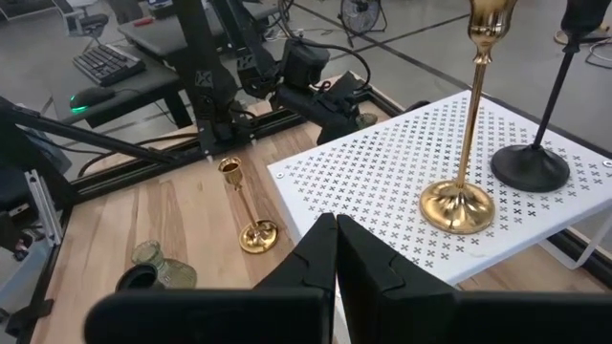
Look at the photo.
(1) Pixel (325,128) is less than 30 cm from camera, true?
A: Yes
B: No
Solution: B
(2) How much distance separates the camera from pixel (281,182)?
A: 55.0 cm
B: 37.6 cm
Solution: B
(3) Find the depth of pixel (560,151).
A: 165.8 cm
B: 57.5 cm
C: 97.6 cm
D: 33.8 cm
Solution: D
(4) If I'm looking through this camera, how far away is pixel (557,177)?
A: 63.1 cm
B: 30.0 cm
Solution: B
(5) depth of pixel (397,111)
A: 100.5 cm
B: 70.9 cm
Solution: B
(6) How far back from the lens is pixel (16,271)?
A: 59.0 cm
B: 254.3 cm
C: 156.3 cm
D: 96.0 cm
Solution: C
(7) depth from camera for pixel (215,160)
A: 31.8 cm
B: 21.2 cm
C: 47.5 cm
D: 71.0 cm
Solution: D
